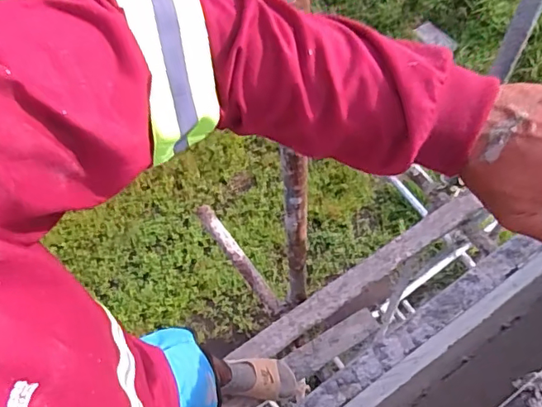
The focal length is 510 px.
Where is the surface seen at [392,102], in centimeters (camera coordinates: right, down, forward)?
(8.1, -6.7, 36.5)

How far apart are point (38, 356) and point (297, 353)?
1258mm

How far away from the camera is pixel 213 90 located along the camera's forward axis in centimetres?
35.7

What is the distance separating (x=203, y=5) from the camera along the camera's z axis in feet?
1.174

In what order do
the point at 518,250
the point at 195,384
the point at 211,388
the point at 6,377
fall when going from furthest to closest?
1. the point at 518,250
2. the point at 211,388
3. the point at 195,384
4. the point at 6,377

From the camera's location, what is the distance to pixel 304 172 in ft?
3.123

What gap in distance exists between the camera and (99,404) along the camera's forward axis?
12.62 inches

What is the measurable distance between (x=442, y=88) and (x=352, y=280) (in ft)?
3.996

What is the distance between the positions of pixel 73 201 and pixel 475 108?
27.1 centimetres

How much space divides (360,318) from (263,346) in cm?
29.2

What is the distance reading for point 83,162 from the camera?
308 mm

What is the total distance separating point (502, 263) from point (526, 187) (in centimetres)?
135.4

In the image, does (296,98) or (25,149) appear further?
(296,98)

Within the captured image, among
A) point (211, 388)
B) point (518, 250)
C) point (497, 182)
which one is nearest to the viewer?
point (497, 182)

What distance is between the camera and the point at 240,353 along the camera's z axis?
1.450 meters

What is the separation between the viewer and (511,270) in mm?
1553

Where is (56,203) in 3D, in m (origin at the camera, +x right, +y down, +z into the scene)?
(-0.128, 0.001, 0.299)

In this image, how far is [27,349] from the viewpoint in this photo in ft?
0.824

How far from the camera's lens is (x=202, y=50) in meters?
0.348

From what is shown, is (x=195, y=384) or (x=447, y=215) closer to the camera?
(x=195, y=384)

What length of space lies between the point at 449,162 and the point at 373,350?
46.43 inches

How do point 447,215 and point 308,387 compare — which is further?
point 447,215

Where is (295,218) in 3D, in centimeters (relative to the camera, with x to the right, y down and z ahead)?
(4.9, 3.5, 108.5)
